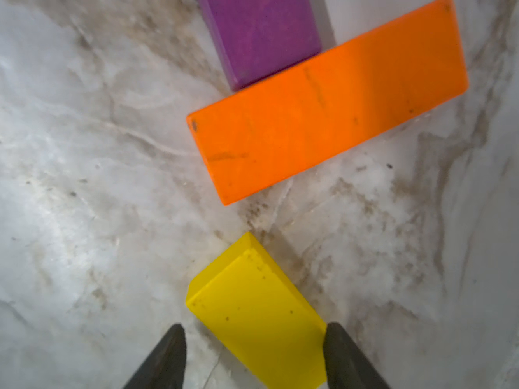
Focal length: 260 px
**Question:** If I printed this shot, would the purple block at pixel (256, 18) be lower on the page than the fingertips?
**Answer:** no

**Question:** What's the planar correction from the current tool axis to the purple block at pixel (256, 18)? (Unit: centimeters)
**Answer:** 0.1 cm left / 9.5 cm up

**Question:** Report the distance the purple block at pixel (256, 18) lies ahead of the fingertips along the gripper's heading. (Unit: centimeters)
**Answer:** 2.3 cm

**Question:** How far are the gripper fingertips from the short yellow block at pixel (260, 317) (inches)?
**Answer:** 0.4 in

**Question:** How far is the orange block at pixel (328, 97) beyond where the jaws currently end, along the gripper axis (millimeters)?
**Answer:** 21 mm

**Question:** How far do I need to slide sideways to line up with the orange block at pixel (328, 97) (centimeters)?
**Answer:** 2.1 cm right

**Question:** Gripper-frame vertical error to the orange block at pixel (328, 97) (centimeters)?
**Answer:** 7.5 cm up

